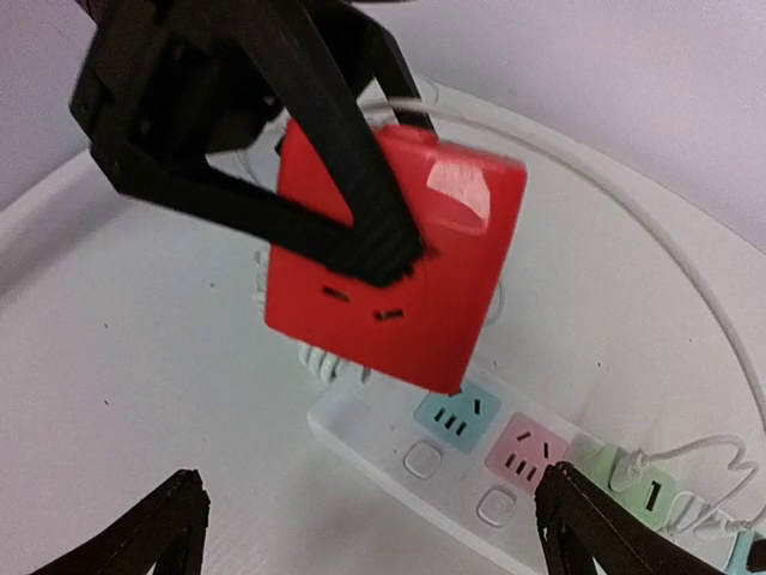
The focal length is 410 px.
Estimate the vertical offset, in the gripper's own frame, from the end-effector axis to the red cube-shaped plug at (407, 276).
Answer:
up by 1.9 inches
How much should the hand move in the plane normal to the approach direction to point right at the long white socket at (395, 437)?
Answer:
right by 0.5 inches, down by 2.3 inches
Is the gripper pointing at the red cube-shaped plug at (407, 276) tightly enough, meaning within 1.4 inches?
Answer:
no
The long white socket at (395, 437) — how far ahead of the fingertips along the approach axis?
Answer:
3.0 inches
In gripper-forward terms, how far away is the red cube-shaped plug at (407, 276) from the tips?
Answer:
0.9 inches
